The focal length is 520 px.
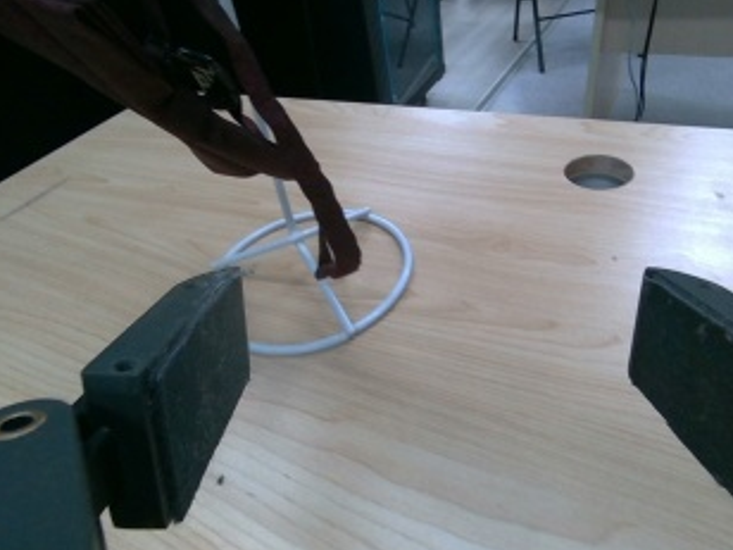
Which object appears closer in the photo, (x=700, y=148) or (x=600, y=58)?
(x=700, y=148)

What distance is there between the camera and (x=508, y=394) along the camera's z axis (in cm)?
24.9

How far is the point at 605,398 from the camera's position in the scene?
0.238 meters

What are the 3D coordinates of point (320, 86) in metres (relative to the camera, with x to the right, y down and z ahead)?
(-0.131, -0.545, 1.503)

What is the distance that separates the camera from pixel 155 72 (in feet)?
0.610

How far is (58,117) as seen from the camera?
3.188 ft

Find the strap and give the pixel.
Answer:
(253, 129)

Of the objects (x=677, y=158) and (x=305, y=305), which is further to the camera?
(x=677, y=158)

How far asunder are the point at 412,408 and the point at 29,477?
213mm

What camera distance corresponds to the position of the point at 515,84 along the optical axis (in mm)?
2024

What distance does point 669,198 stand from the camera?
335 mm

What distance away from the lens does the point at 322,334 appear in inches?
11.88

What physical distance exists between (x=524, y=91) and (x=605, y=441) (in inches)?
77.83

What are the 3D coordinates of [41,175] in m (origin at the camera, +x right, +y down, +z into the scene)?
(-0.326, -0.101, 0.538)

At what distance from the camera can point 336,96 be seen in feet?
5.059

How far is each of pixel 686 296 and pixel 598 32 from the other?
58.41 inches

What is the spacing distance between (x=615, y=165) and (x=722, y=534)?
26.6 centimetres

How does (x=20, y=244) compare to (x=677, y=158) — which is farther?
(x=20, y=244)
